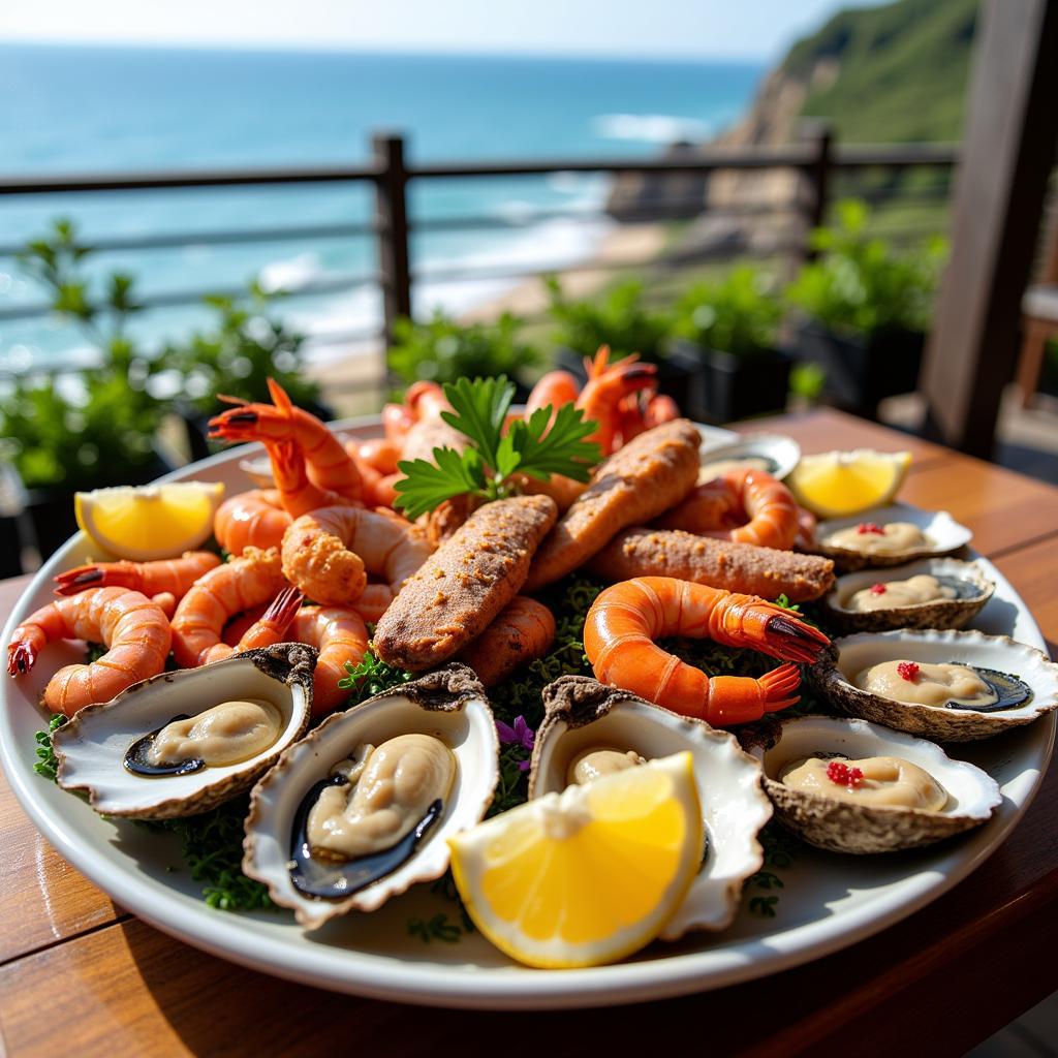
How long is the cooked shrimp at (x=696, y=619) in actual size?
roughly 7.8 cm
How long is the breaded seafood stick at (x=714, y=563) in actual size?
roughly 8.7 cm
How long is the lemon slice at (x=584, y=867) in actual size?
roughly 6.8 cm
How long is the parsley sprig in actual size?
roughly 8.2 cm
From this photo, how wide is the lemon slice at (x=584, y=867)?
roughly 4.7 cm
